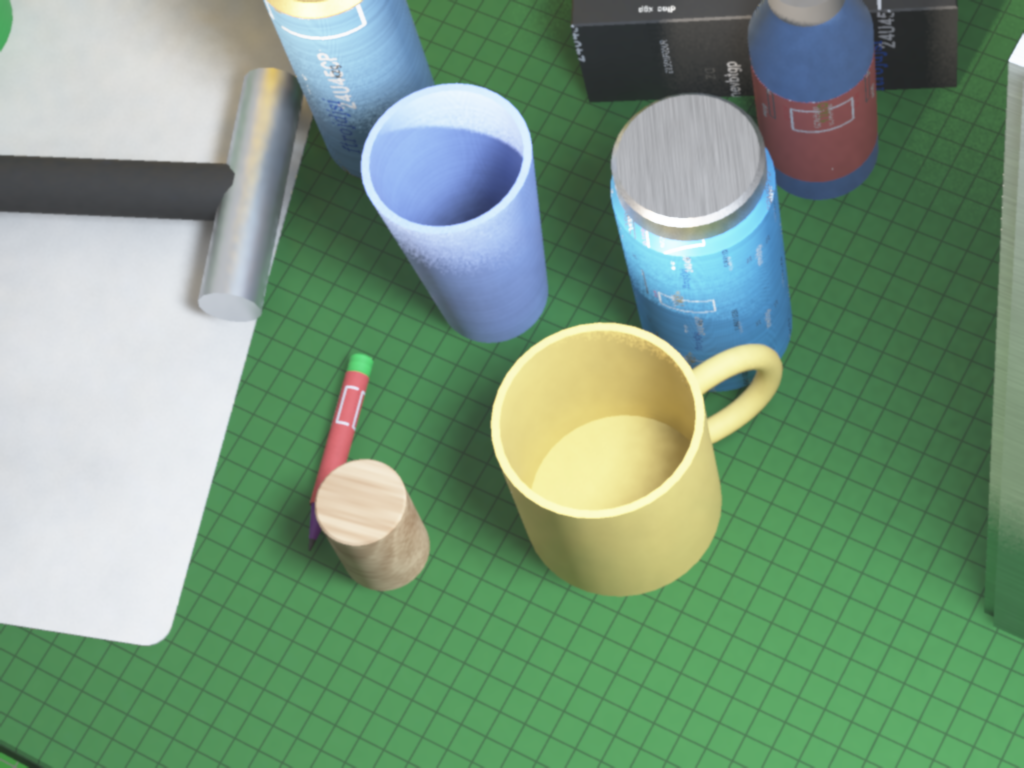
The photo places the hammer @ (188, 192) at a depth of 105 centimeters.
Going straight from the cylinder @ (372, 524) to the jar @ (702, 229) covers 17 centimeters.
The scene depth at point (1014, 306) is 70 centimeters.
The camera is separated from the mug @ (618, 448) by 99 centimeters.
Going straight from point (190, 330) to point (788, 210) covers 26 centimeters.
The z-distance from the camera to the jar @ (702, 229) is 88 centimeters.
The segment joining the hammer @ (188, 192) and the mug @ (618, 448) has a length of 22 centimeters.
